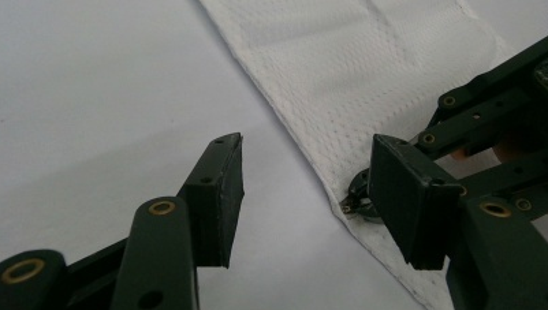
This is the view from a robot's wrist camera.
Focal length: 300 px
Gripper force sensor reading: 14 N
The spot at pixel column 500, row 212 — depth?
6.9 centimetres

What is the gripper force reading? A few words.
14 N

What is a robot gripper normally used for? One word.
Grasping

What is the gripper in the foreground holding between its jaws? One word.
Nothing

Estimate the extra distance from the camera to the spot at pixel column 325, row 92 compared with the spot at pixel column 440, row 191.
12.6 centimetres

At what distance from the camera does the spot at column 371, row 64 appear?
22.5 centimetres

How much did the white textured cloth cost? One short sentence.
I can't tell its price from the photo.

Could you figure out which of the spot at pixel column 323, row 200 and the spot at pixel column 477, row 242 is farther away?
the spot at pixel column 323, row 200

